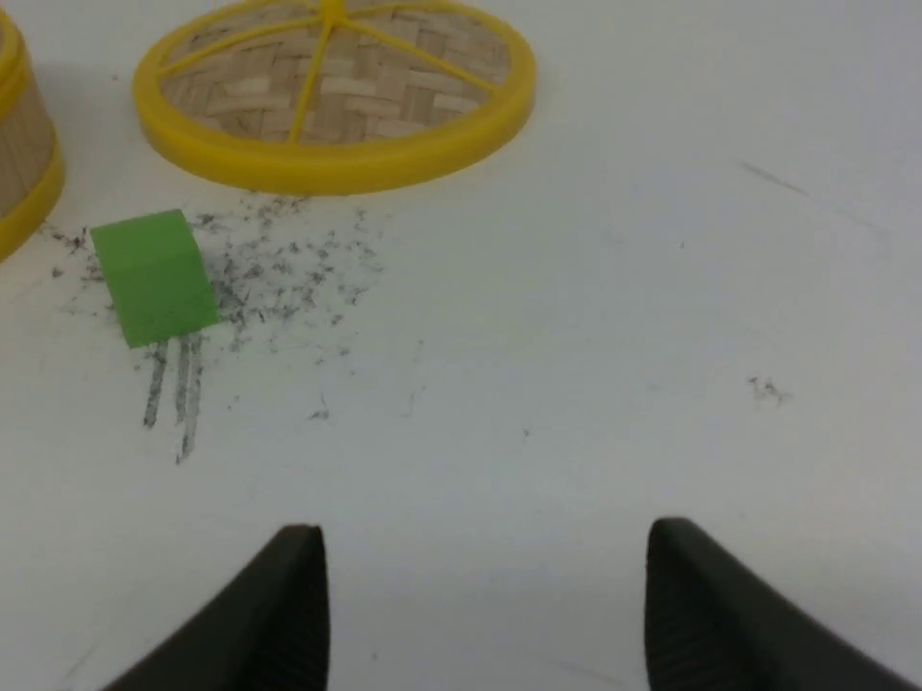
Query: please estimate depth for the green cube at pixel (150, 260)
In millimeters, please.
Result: Approximately 323 mm
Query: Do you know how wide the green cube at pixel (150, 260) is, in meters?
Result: Approximately 0.035 m
